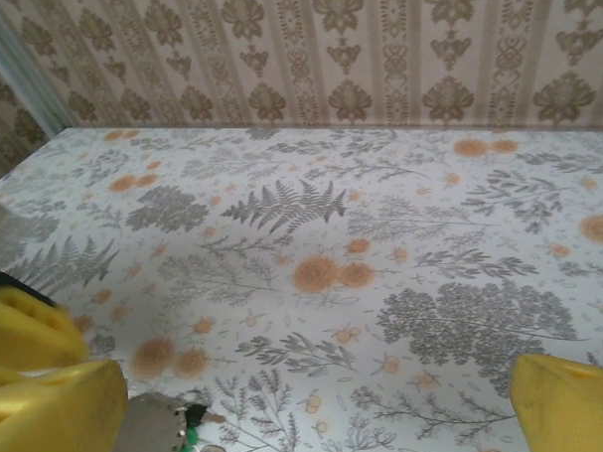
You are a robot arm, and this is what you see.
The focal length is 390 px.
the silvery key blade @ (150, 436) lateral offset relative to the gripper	13.0 centimetres to the left.
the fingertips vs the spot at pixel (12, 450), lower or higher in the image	Higher.
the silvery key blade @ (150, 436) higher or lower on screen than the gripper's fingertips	Lower.
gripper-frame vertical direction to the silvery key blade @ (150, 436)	Down.
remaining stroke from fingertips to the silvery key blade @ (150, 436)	13.8 centimetres.
